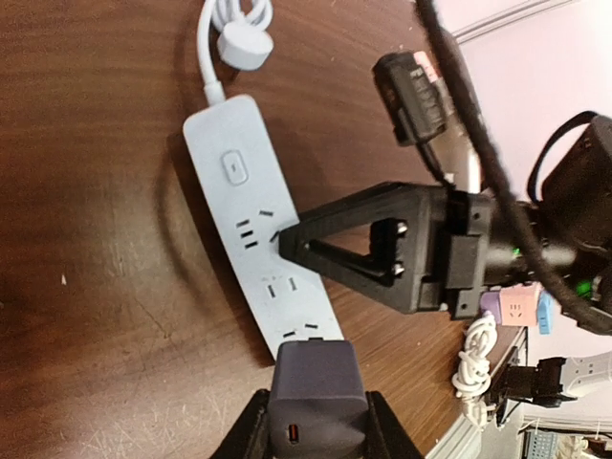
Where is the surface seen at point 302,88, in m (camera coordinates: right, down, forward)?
(-0.010, -0.129, 0.257)

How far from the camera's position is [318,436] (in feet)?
0.258

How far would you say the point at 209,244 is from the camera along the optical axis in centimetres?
18.8

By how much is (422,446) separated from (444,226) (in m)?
0.305

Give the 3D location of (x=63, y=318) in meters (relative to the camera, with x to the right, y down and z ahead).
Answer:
(-0.127, 0.041, 0.126)

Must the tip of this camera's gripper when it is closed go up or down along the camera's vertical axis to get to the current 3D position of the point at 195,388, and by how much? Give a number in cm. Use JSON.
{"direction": "down", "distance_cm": 3.6}

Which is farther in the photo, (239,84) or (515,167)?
(515,167)

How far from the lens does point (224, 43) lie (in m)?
0.178

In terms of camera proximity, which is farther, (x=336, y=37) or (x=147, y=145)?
(x=336, y=37)

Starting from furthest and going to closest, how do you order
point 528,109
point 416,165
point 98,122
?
point 528,109
point 416,165
point 98,122

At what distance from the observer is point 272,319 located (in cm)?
18.7

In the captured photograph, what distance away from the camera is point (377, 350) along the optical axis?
0.277 metres

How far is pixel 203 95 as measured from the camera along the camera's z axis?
195 millimetres

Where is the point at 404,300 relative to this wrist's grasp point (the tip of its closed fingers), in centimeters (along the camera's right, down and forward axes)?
(4.5, -2.1, 6.5)

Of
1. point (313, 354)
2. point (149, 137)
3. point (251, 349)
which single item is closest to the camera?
point (313, 354)

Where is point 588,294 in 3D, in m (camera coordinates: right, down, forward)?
(0.181, 0.037, 0.158)

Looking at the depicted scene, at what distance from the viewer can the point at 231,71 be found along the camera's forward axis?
21.2 cm

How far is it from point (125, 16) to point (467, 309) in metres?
0.277

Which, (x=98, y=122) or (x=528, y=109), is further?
(x=528, y=109)

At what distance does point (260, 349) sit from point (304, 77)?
0.224 m

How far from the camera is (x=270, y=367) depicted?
0.204 metres

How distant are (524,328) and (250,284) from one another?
0.752 m

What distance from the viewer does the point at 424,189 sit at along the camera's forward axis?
146 millimetres

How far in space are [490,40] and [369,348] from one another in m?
0.789

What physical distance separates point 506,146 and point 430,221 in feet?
2.147

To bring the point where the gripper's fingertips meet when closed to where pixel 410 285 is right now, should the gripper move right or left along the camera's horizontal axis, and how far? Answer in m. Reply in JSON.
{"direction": "right", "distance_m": 0.047}

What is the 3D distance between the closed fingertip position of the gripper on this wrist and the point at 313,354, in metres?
0.017
